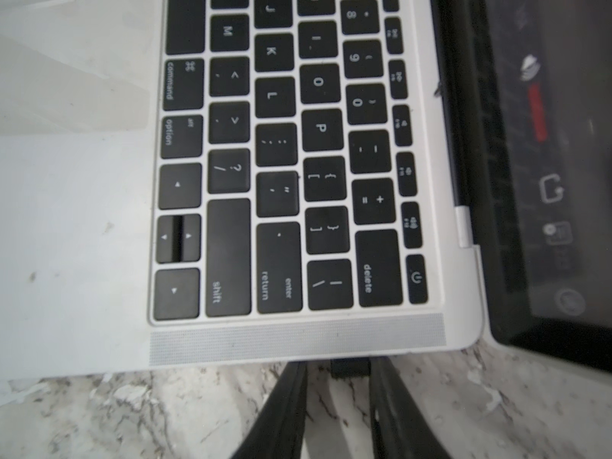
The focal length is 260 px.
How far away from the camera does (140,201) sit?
105 mm

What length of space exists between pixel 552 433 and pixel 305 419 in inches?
3.68

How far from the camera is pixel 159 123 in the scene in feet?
0.35

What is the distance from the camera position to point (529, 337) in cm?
7.2

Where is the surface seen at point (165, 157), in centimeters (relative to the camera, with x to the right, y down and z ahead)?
(-5.4, -2.6, 10.6)

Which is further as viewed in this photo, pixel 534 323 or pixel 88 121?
pixel 88 121

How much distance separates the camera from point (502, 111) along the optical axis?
0.259ft

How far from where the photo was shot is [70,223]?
0.348 feet

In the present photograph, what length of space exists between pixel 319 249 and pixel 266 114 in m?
0.06

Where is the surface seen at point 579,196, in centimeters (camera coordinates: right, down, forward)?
(7.1, -0.8, 5.9)

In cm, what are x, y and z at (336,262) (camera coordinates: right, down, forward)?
(1.2, 1.1, 9.5)

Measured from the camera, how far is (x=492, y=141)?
0.272 feet

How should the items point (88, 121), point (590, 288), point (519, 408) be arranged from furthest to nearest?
point (88, 121) → point (519, 408) → point (590, 288)

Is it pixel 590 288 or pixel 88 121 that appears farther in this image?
pixel 88 121

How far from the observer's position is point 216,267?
99 mm

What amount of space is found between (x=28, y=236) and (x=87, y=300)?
3.3cm

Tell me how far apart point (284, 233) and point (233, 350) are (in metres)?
0.04

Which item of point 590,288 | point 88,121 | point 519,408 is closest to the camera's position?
point 590,288

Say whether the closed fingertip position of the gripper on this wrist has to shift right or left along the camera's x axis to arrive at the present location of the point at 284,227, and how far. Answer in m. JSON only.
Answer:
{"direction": "left", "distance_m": 0.018}

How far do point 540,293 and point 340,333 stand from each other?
0.06 meters

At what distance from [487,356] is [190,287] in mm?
116

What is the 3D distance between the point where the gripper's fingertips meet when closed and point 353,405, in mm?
14

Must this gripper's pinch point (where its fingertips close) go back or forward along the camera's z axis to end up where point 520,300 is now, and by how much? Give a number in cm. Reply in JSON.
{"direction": "back", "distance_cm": 2.1}

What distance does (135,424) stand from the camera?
0.10 m

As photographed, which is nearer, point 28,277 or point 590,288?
point 590,288

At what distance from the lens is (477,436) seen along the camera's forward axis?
0.296 feet

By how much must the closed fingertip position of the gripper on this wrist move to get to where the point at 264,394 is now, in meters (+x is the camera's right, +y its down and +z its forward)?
(-0.026, 0.008, 0.005)
